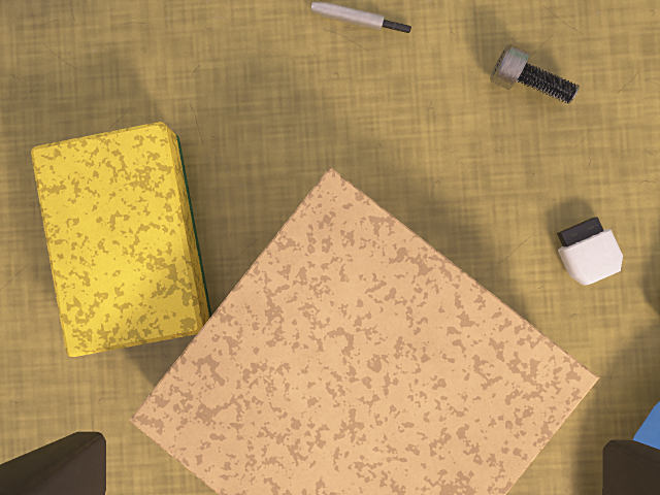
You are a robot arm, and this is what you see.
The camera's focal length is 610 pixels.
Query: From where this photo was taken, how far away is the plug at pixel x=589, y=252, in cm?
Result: about 29.2 centimetres
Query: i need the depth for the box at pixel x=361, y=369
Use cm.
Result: about 24.9 centimetres
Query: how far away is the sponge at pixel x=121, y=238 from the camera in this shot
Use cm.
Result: about 26.8 centimetres
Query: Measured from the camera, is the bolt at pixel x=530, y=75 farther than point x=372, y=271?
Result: yep
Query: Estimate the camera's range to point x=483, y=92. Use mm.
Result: about 304 millimetres
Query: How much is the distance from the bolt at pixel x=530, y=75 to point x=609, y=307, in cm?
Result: about 11.7 centimetres
